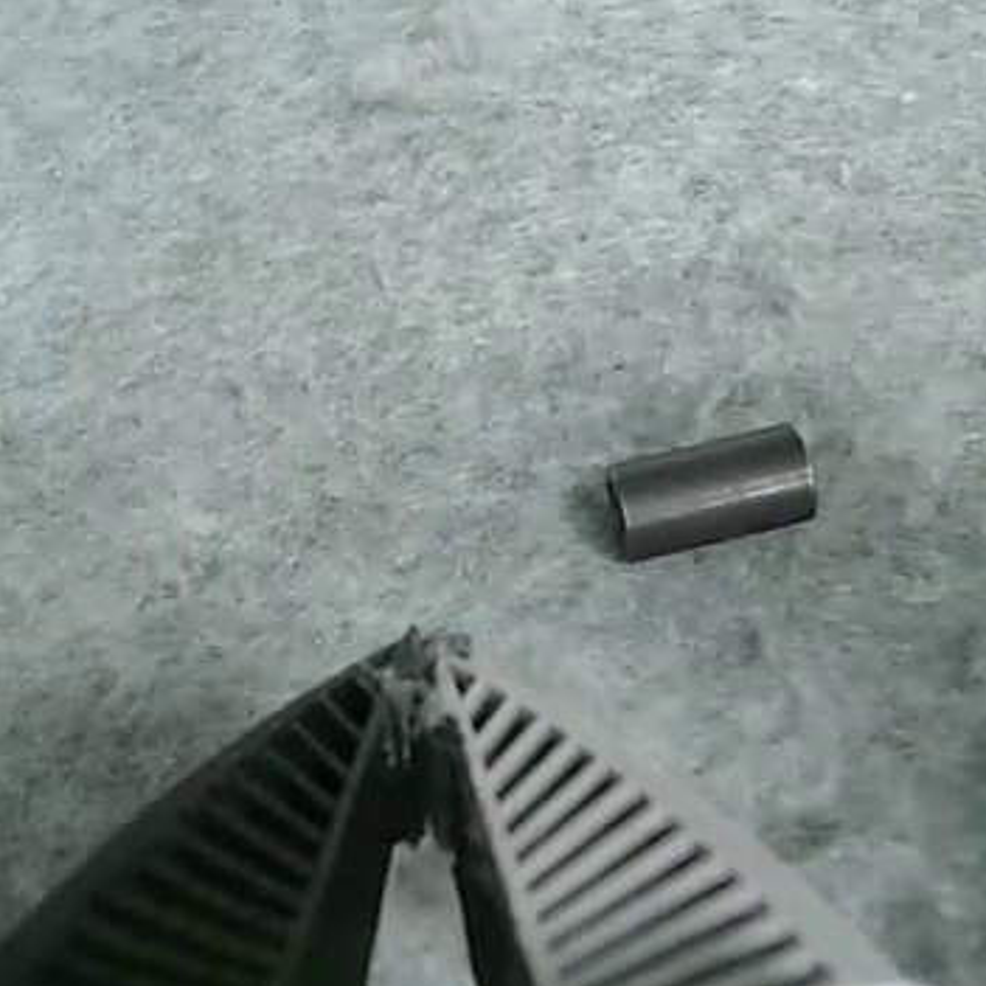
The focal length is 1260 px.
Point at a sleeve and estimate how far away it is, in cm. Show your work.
Location: (712, 490)
Edges: (615, 514), (812, 468)
Span in the image = sqrt((812 - 615)^2 + (514 - 468)^2) = 202 px
Real span ≈ 3.5 cm
Depth = focal length * real span / span in the image = 1260 * 3.5 / 202 = 21.8 cm
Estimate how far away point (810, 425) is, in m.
0.237
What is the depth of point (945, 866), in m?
0.190
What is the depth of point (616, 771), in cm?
10.8
